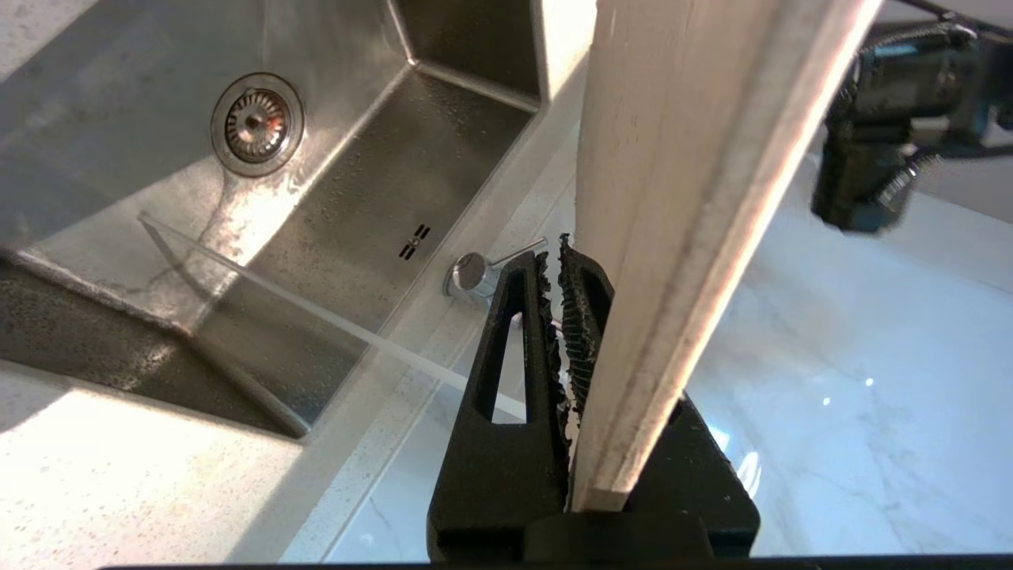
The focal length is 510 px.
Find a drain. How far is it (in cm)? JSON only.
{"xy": [258, 109], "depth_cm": 55.5}
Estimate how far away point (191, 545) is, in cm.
42.8
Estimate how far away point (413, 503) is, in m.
0.59
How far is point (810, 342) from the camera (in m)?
0.61
